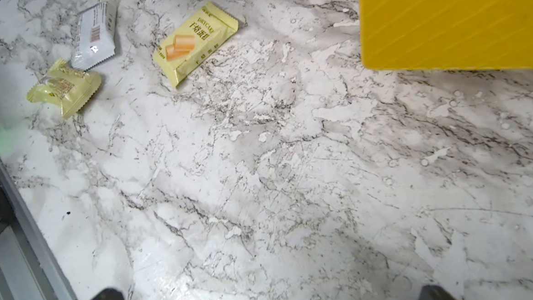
<question>If you measured the pale yellow packet at (194, 41) with a tape, what would you get along its longest side in centimetres?</question>
<answer>8.3 cm</answer>
